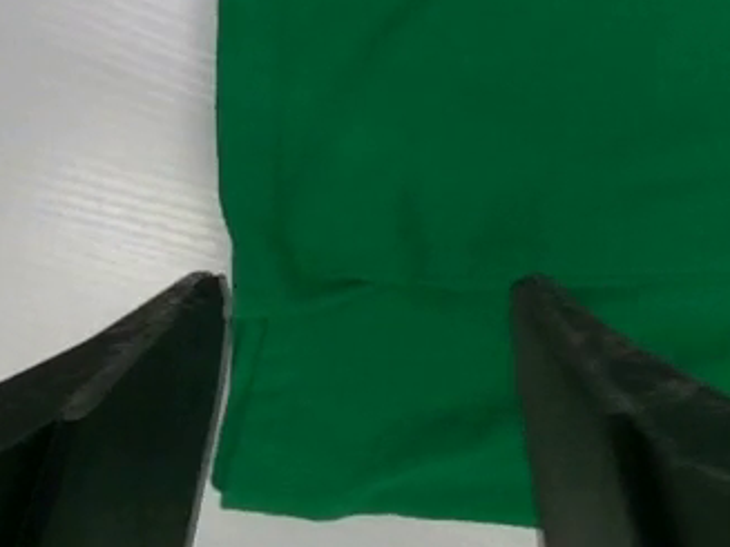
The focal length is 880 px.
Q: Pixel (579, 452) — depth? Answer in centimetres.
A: ~9.7 cm.
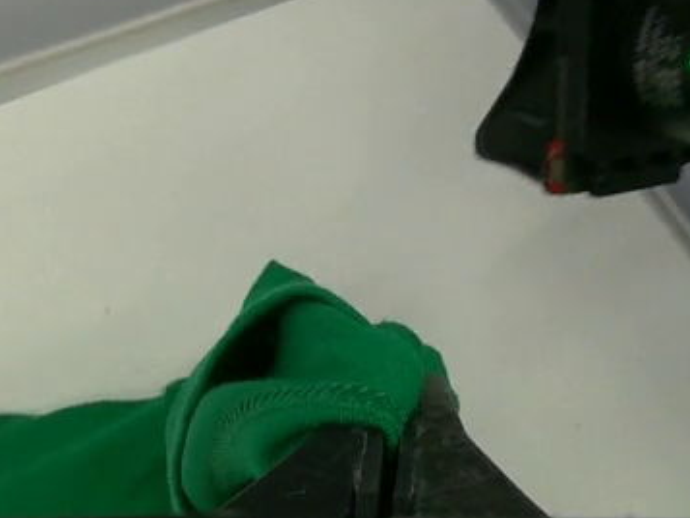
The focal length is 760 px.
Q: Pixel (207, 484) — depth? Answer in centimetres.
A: ~12.6 cm.
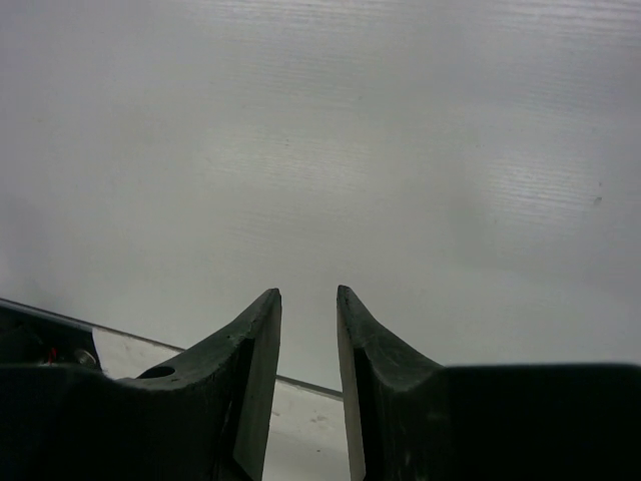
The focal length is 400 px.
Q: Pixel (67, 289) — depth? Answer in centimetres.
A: ~44.7 cm.
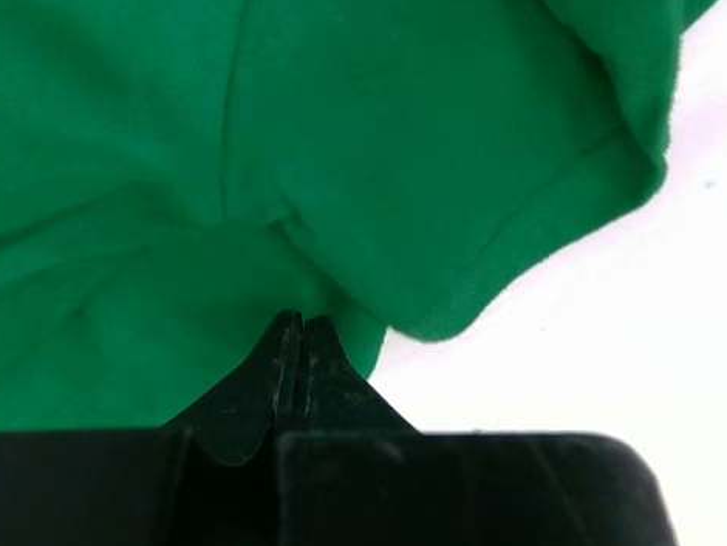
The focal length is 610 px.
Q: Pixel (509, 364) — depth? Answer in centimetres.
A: ~18.3 cm.
